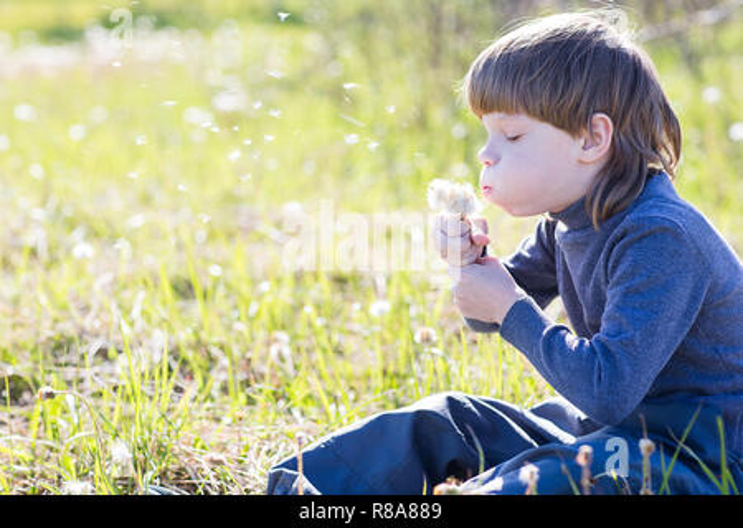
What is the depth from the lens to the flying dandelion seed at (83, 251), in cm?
229.9
